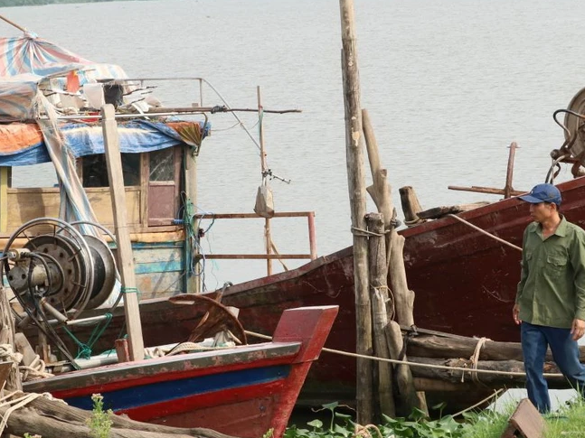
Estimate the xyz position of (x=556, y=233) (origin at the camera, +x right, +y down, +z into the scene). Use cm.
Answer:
(174, 10, 1537)

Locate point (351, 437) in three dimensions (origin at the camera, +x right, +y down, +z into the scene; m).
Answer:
(0.41, 1.54, 16.51)

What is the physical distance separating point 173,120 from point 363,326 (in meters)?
7.08

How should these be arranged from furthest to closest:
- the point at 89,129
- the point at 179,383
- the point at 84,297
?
the point at 89,129 > the point at 84,297 > the point at 179,383

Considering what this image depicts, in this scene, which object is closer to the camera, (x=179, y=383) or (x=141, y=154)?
(x=179, y=383)

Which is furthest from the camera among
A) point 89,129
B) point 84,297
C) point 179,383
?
point 89,129

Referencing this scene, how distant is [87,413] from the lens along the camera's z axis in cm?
1440

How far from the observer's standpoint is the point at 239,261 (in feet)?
134

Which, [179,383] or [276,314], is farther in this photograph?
[276,314]

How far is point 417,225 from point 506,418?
7210mm

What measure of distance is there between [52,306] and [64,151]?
3634mm

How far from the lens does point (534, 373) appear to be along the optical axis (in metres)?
15.7

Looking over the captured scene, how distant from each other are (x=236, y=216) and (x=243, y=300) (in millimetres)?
2101

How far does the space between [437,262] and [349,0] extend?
3422mm

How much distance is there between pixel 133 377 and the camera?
15972 millimetres

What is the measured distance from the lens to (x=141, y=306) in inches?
895

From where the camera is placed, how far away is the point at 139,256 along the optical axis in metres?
24.1

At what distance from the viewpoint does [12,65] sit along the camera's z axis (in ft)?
96.4

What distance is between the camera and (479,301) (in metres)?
21.9

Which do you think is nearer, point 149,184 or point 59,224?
point 59,224

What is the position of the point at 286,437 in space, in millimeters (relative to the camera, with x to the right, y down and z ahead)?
(-50, 1738, 18577)

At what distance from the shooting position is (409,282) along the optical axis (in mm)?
21949

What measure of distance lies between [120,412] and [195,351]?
130cm
